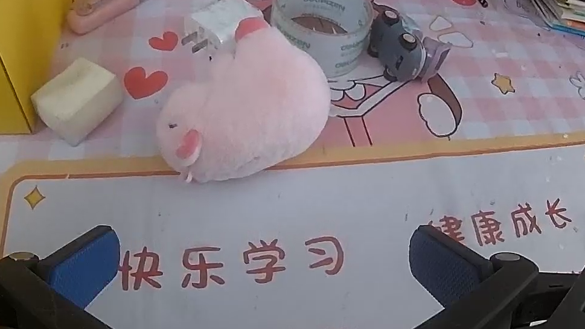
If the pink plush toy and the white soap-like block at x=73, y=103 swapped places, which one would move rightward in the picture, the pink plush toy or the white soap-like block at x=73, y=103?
The white soap-like block.
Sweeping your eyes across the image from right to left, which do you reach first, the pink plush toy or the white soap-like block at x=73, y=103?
The pink plush toy.
